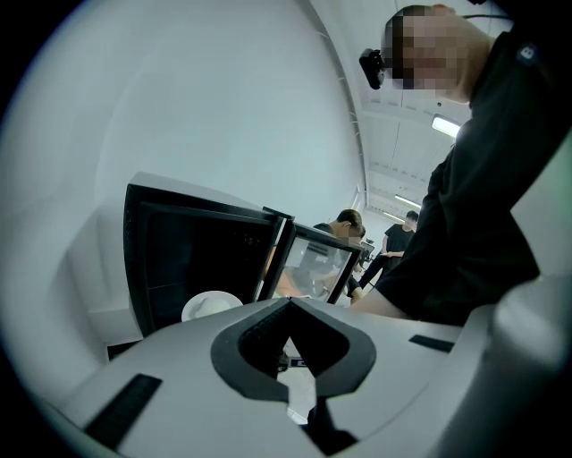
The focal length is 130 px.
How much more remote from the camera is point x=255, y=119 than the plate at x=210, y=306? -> 0.475 meters
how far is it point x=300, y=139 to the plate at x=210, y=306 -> 1.388 meters
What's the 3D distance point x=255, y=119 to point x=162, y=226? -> 0.842 meters
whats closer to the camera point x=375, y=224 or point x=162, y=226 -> Point x=162, y=226
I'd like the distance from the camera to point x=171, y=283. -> 0.455 meters
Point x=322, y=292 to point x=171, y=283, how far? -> 0.703 meters
